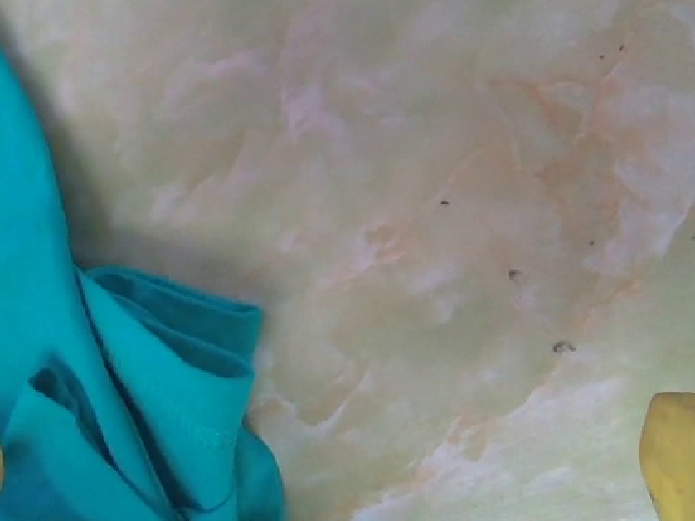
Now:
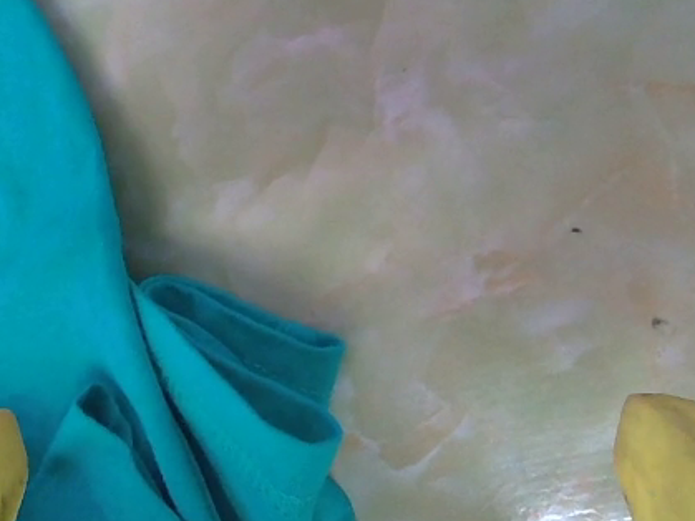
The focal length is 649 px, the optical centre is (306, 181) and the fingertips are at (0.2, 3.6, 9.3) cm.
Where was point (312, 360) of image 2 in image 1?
[234, 324]
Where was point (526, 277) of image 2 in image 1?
[408, 246]
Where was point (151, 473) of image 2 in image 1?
[94, 437]
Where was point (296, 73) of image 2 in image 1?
[217, 91]
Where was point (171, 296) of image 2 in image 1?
[113, 281]
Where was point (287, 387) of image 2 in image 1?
[210, 343]
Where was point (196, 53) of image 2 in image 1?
[134, 80]
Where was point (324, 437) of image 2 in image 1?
[238, 374]
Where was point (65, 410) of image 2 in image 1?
[19, 392]
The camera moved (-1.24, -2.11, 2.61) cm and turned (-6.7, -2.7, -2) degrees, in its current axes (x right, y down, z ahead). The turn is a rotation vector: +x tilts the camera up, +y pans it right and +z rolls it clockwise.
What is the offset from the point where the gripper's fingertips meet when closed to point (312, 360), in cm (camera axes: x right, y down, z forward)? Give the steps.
Match in image 1: (234, 324)
Lens distortion: small
Corrected for the turn = (234, 324) rotated by (6.7, 2.7, 2) degrees = (262, 244)
Disparity in y = 244 − 360 = -116 px
Pixels from centre = 244 − 181 = 63 px
Depth = (focal length × move down − pixels from centre × move ahead) / disparity = (649 × (-2.11) − 63 × 2.61) / (-116) = (-1369.39 − 164.43) / (-116) = -1533.82 / (-116) = 13.2 cm
Right of the camera = (x − centre x) × depth / focal length = (312 − 306) × 13.2 / 649 = 0.1 cm
Down from the camera = (y − centre y) × depth / focal length = (360 − 181) × 13.2 / 649 = 3.6 cm
From the fingertips = (right, down, depth) − fingertips = (0.1, 3.6, 13.2) − (0.2, 3.6, 9.3) = (-0.1, 0.0, 3.9) cm
Would the fingertips close on that exact spot? no
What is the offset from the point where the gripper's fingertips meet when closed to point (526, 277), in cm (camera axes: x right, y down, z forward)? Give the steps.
Match in image 1: (408, 246)
Lens distortion: small
Corrected for the turn = (408, 246) rotated by (6.7, 2.7, 2) degrees = (438, 174)
Disparity in y = 174 − 277 = -103 px
Pixels from centre = 174 − 181 = -7 px
Depth = (focal length × move down − pixels from centre × move ahead) / disparity = (649 × (-2.11) − (-7) × 2.61) / (-103) = (-1369.39 − (-18.27)) / (-103) = -1351.12 / (-103) = 13.1 cm
Right of the camera = (x − centre x) × depth / focal length = (526 − 306) × 13.1 / 649 = 4.4 cm
Down from the camera = (y − centre y) × depth / focal length = (277 − 181) × 13.1 / 649 = 1.9 cm
From the fingertips = (right, down, depth) − fingertips = (4.4, 1.9, 13.1) − (0.2, 3.6, 9.3) = (4.2, -1.7, 3.8) cm
Would the fingertips close on that exact spot? no
